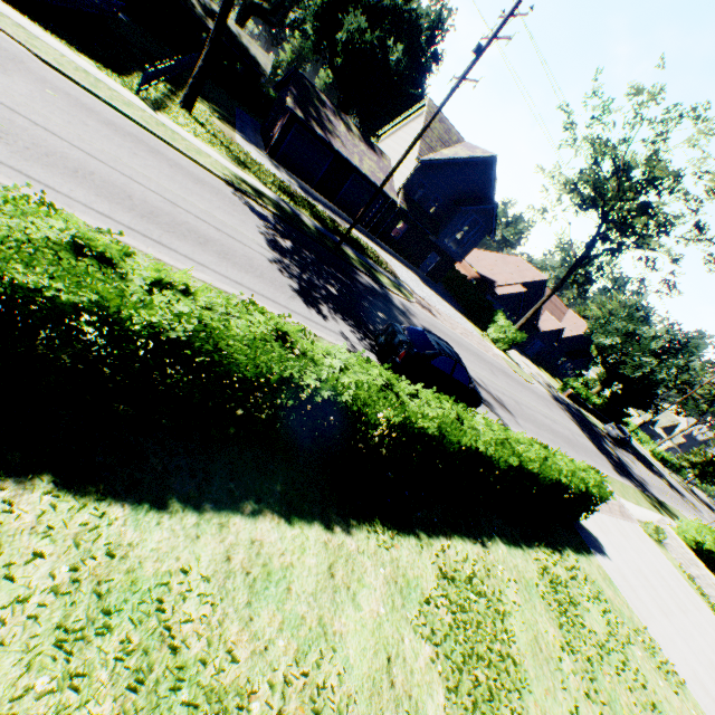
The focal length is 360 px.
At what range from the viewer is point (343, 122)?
29.2 meters

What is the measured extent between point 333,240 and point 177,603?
1840 cm

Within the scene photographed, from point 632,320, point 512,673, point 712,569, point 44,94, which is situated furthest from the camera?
point 632,320

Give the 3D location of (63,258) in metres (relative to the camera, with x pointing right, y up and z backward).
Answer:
(-3.03, 1.02, -3.68)

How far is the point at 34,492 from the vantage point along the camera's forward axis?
348cm

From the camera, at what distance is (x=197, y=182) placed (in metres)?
12.6

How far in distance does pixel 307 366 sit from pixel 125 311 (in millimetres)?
2290

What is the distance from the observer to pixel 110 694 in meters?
2.84

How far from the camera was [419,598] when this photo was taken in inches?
223

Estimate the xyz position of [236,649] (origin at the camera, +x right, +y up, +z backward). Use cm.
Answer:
(-123, -296, -362)

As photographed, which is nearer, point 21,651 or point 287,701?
point 21,651

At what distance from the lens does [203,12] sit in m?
43.0

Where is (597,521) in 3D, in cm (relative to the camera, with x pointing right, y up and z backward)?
(975, -666, -1455)

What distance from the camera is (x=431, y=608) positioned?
567cm

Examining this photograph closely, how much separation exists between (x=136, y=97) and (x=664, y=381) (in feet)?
180

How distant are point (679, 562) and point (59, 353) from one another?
26820mm

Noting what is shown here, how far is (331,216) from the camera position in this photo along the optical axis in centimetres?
2541

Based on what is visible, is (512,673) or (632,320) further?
(632,320)

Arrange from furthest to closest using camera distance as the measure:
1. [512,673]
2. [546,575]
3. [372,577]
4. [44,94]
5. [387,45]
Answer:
[387,45] → [44,94] → [546,575] → [512,673] → [372,577]

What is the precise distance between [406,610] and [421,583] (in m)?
0.68

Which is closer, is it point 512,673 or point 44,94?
point 512,673

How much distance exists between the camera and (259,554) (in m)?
4.48

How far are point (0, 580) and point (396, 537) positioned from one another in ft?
16.7
